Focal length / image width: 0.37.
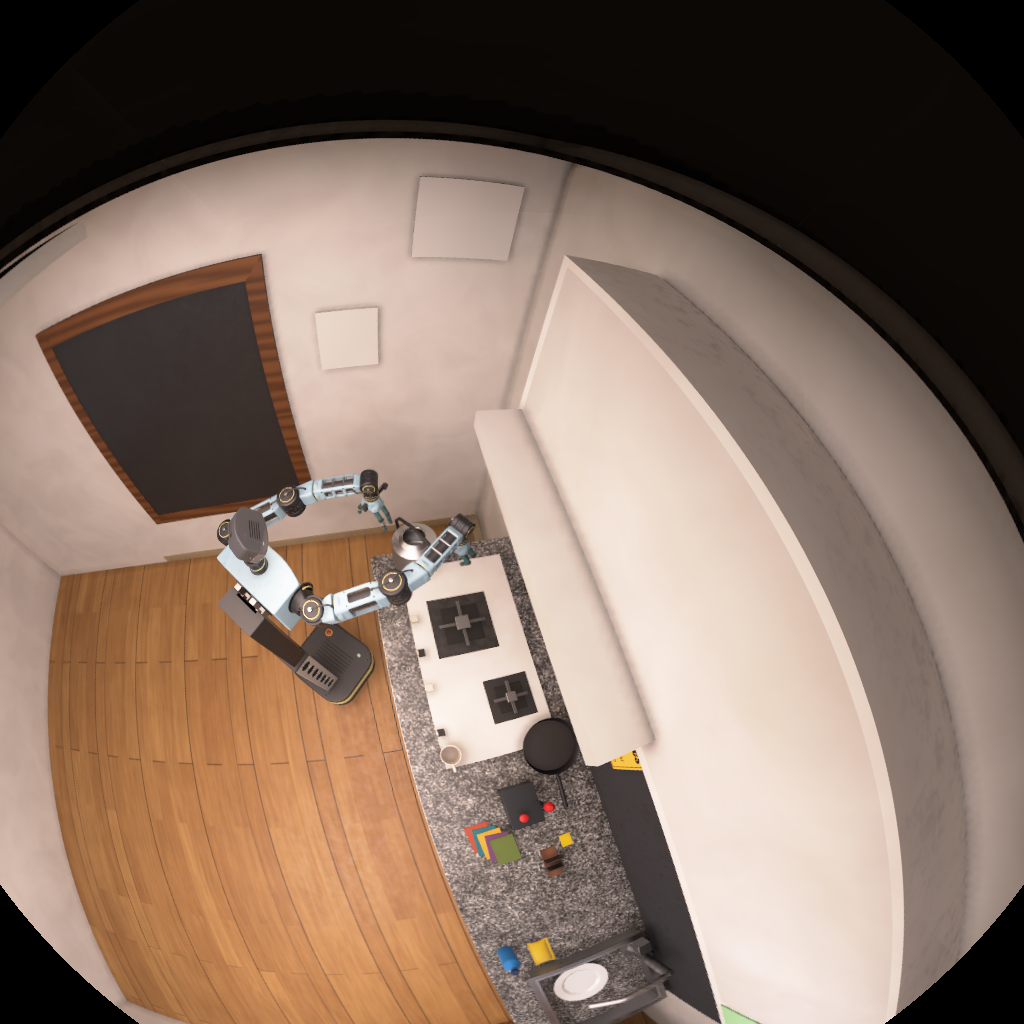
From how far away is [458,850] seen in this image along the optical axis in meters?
1.11

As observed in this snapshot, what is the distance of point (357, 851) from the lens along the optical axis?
1.55m

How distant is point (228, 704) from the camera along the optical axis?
6.058 ft

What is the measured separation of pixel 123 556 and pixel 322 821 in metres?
2.57

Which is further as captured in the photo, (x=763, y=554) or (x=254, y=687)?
(x=254, y=687)

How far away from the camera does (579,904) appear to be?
1009mm

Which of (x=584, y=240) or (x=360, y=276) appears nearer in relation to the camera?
(x=584, y=240)

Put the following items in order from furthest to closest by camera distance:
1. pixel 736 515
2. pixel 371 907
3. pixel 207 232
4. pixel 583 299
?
pixel 371 907 > pixel 207 232 > pixel 583 299 > pixel 736 515

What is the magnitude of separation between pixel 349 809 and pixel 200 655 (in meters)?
1.49

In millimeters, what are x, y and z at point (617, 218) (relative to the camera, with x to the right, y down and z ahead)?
(332, -922, 920)

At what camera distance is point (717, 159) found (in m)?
0.24

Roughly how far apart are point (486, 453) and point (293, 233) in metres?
1.15

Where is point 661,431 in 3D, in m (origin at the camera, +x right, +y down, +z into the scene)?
(0.240, -0.129, 0.571)

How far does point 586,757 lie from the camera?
64.5 centimetres

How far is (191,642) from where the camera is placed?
197.9cm

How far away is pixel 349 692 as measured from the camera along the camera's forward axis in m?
1.94

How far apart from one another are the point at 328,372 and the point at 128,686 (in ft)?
9.24

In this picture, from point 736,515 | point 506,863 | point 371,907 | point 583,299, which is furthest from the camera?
point 371,907

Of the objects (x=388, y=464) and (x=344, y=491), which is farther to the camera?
(x=388, y=464)

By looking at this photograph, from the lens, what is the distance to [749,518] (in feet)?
1.41

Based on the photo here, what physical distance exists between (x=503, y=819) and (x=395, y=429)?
2008mm

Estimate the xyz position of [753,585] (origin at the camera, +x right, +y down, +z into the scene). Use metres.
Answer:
(0.319, 0.097, 0.429)

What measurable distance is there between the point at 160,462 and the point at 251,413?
736 mm
